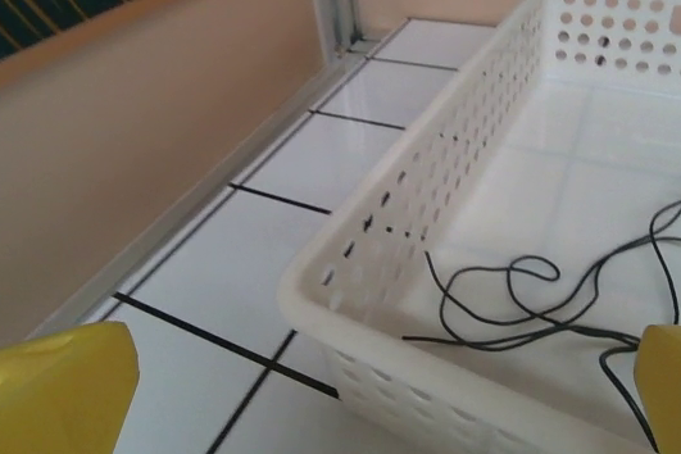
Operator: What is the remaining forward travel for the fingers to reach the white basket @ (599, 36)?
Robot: That'd be 31.4 cm.
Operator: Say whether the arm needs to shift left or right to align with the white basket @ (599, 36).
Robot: The white basket @ (599, 36)? right.
